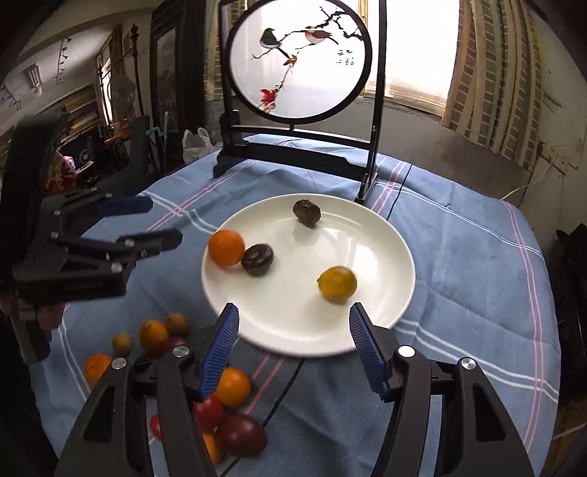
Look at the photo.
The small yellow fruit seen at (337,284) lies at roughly 225mm from the camera.
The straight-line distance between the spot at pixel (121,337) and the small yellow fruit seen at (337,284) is 253mm.
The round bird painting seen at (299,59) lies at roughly 306mm from the camera.
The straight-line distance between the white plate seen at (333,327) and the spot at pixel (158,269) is 252mm.
